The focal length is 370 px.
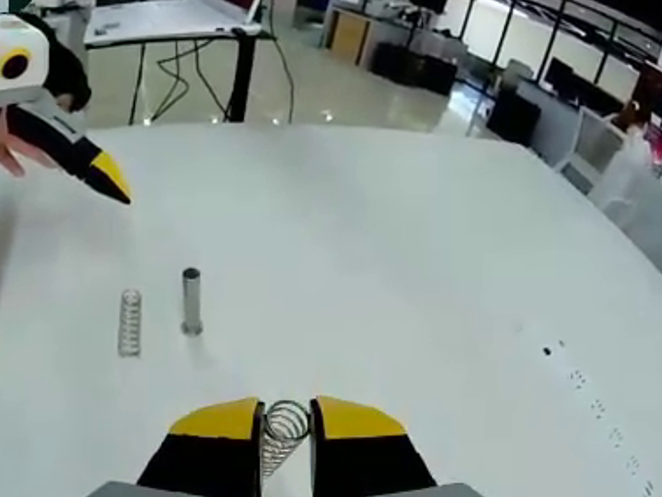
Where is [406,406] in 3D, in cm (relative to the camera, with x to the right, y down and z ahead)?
(5.8, 11.4, 25.2)

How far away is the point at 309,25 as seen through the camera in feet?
16.525

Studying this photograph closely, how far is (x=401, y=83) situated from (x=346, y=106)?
1.816 meters

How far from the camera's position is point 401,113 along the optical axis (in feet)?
11.990

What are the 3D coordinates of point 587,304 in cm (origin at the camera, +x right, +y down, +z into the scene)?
(35.6, 7.7, 42.0)

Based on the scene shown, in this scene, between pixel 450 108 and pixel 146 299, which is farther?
pixel 450 108

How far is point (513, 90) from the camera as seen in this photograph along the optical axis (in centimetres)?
426.1

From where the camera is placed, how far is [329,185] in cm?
46.3

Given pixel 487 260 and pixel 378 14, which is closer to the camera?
pixel 487 260

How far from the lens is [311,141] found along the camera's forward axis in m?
0.556

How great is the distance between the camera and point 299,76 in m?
3.813

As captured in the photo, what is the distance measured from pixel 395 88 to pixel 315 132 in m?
4.462

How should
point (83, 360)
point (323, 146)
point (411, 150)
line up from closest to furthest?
1. point (83, 360)
2. point (323, 146)
3. point (411, 150)

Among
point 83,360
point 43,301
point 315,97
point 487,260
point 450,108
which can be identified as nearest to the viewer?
point 83,360

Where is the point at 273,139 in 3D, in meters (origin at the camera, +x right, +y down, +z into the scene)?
(-0.083, -0.161, 0.529)

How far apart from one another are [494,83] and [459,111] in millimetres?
875

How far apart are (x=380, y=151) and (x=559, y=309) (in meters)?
0.367

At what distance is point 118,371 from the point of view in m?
0.209

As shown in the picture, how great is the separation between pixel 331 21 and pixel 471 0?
94.92 inches

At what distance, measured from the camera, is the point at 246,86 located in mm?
736

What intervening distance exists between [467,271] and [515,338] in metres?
0.097

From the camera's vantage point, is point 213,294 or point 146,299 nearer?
point 146,299

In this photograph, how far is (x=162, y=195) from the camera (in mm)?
363
